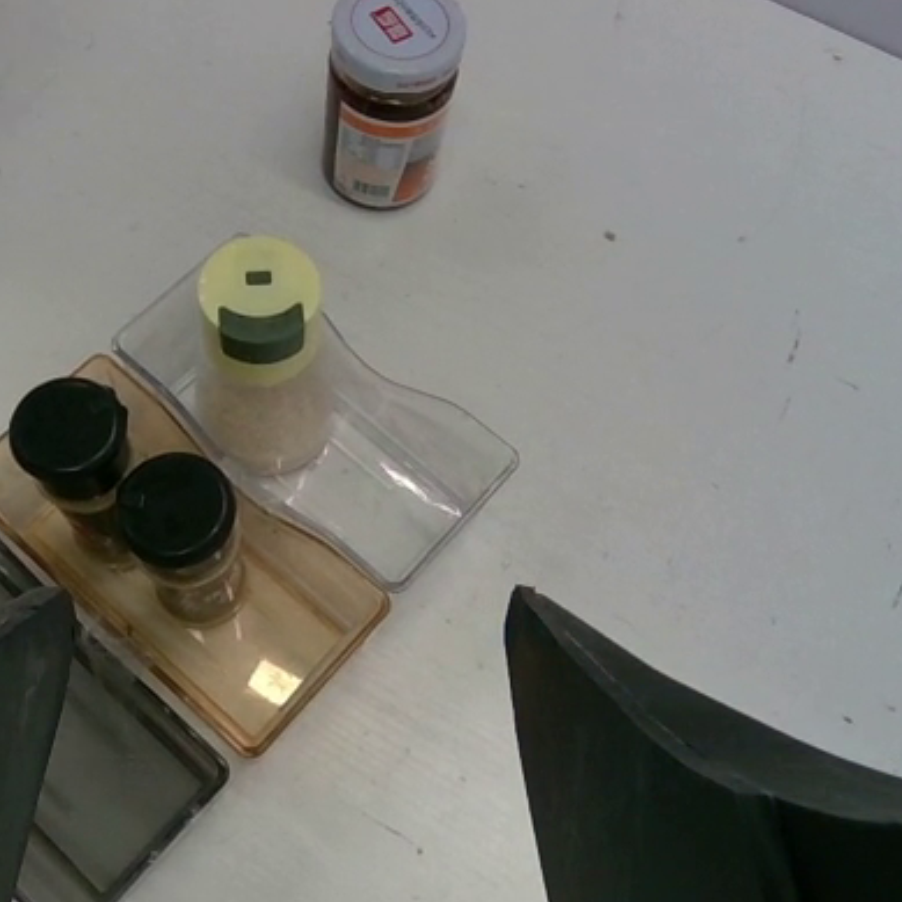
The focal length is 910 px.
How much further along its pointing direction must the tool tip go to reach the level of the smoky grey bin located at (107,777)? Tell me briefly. Around 0.070 meters to go.
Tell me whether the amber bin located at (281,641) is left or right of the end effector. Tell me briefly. Looks like left.
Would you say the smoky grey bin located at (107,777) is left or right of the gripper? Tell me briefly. Left!
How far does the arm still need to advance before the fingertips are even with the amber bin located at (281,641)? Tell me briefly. About 0.127 meters, forward only.
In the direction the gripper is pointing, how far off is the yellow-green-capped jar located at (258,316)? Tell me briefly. Around 0.183 meters to go.
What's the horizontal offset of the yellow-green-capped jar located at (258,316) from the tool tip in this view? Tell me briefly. 0.019 meters to the left, approximately.
